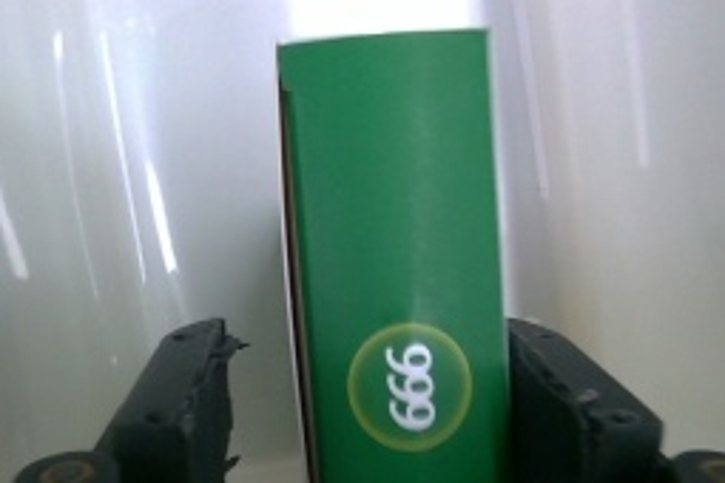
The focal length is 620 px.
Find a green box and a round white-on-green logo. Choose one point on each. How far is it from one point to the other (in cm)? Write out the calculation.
Green box: pixel (390, 194), depth ≈ 7.3 cm
Round white-on-green logo: pixel (407, 376), depth ≈ 7.6 cm
Offset across the image ≈ 2.2 cm
Depth offset = 7.6 − 7.3 = 0.3 cm
Distance = √(offset across the image² + depth offset²) = √(2.2² + 0.3²) = 2.2 cm
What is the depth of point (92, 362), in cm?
21.8
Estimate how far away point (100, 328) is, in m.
0.217
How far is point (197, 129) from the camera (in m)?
0.218
